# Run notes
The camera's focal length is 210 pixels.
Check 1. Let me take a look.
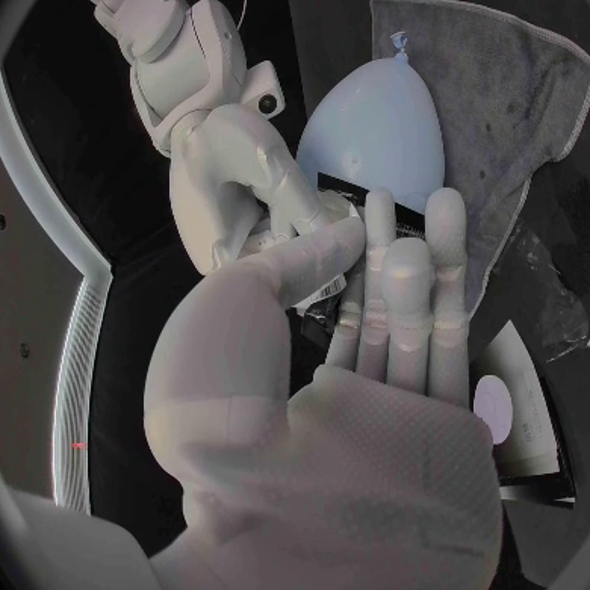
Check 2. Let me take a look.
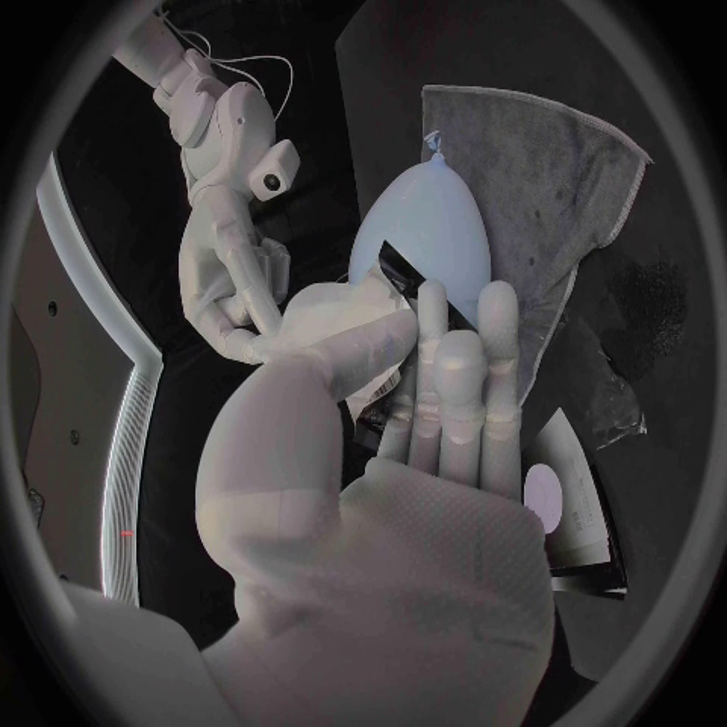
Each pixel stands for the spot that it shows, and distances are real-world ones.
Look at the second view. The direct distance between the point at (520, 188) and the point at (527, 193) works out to 1.1 cm.
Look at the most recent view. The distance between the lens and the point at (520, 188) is 14.5 cm.
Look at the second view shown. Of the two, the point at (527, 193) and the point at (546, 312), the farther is the point at (546, 312).
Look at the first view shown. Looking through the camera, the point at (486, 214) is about 14.9 cm away.
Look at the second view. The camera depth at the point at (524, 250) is 17.0 cm.
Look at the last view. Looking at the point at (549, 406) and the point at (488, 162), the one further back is the point at (549, 406).
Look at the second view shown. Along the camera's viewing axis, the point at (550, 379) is 19.1 cm out.
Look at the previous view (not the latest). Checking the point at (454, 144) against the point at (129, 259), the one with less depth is the point at (454, 144).
